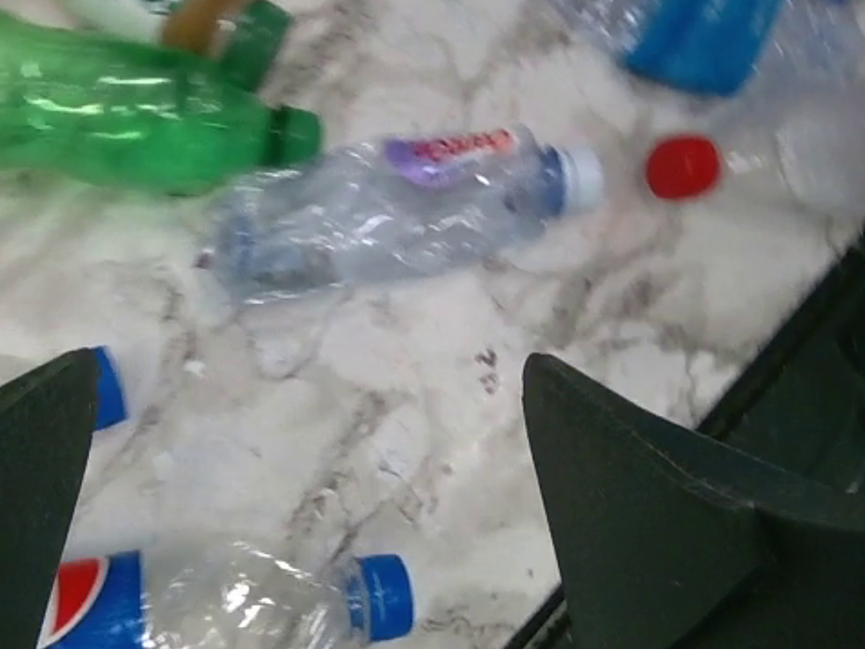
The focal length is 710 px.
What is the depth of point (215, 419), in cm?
30.0
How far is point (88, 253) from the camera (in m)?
0.305
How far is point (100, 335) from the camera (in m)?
0.298
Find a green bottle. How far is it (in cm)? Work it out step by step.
Position in the image: (6, 93)
Edges: (104, 184), (122, 41)
Size in the image = sqrt((122 - 104)^2 + (184 - 41)^2) = 144 px
True size: about 5.6 cm
Distance from the camera = focal length * true size / size in the image = 710 * 5.6 / 144 = 27.6 cm
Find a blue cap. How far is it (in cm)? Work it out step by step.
Position in the image: (382, 584)
Edges: (347, 603), (411, 592)
Size in the image = sqrt((411 - 347)^2 + (603 - 592)^2) = 65 px
True size: about 2.4 cm
Distance from the camera = focal length * true size / size in the image = 710 * 2.4 / 65 = 26.2 cm
